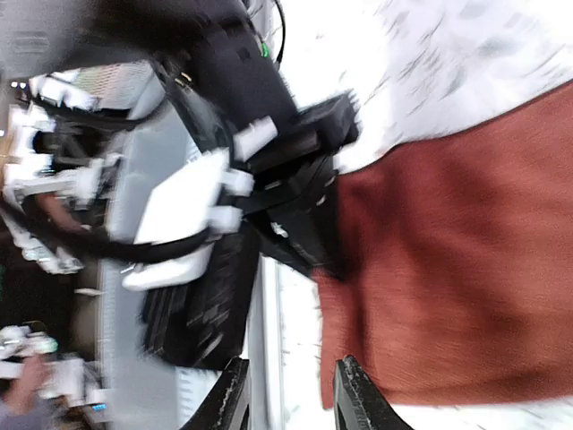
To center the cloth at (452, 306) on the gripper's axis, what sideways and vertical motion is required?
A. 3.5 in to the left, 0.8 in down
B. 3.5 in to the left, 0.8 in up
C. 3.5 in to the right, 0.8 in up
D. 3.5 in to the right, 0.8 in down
D
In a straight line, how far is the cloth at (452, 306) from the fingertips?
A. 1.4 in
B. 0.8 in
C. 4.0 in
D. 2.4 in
C
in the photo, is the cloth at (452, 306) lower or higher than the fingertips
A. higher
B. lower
A
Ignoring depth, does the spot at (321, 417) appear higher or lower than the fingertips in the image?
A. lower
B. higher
A
